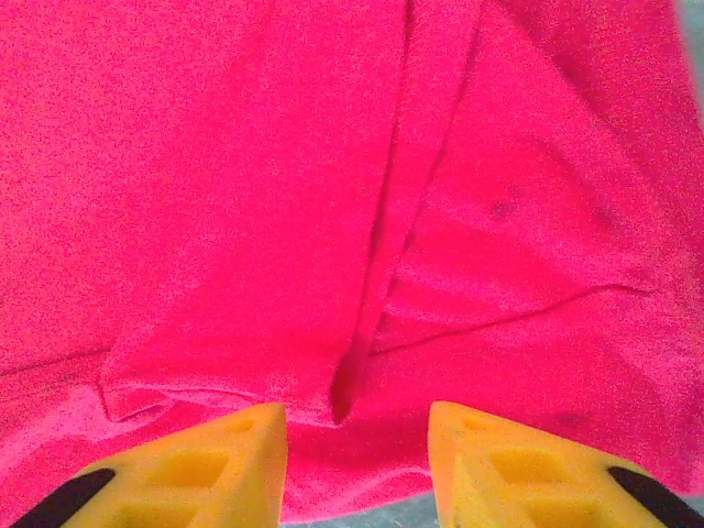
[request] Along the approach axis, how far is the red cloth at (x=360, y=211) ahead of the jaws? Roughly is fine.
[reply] 8 centimetres
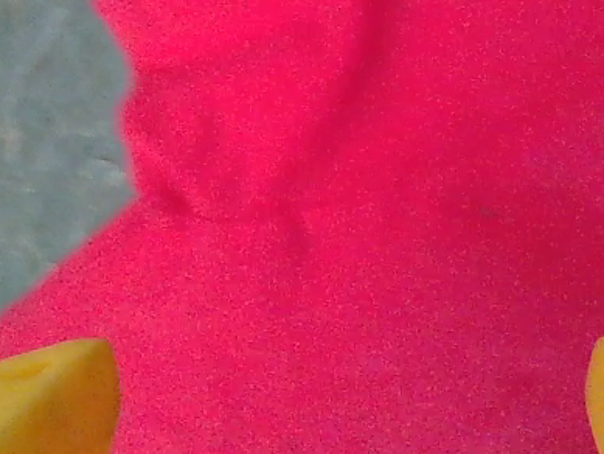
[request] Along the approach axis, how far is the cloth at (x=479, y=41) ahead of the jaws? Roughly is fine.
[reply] 8 centimetres
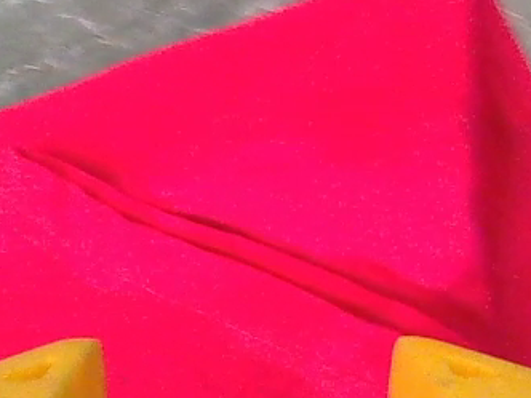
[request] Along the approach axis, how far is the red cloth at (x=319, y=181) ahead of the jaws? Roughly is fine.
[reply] 10 centimetres
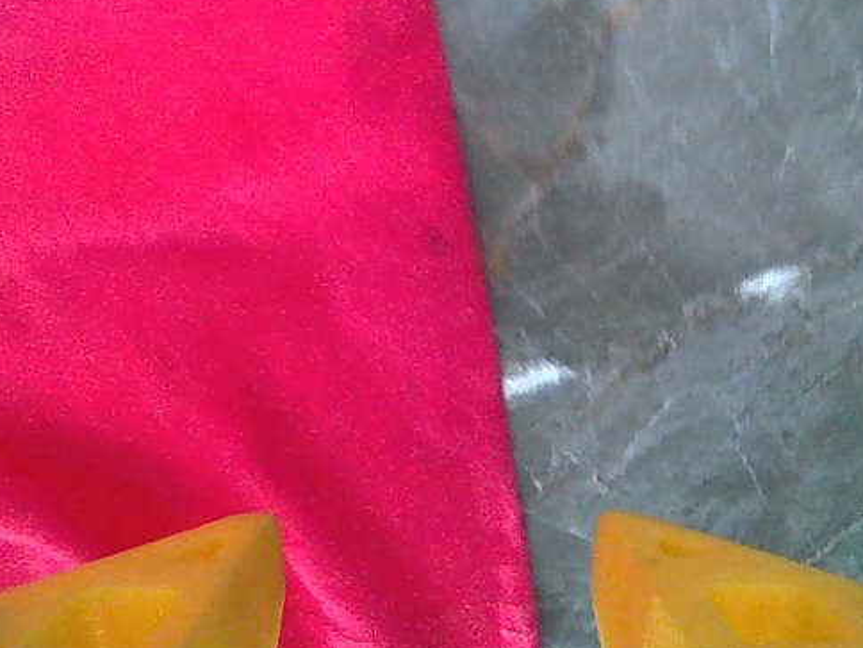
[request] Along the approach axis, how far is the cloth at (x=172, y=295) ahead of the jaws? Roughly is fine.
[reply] 5 centimetres
